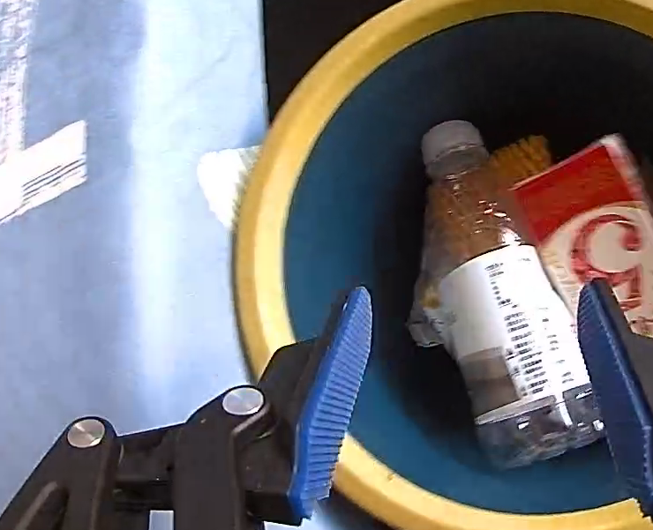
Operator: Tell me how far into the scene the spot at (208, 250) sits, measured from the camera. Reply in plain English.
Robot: Depth: 21.9 centimeters.
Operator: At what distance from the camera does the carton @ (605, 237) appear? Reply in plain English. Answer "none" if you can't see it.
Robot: Close to 20.7 centimeters.
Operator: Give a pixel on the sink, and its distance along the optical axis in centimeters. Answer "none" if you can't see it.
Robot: none
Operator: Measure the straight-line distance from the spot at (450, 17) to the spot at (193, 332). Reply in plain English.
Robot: Around 16.3 centimeters.
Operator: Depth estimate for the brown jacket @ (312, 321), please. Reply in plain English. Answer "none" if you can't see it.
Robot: none
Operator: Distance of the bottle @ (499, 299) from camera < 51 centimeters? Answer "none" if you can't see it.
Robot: yes
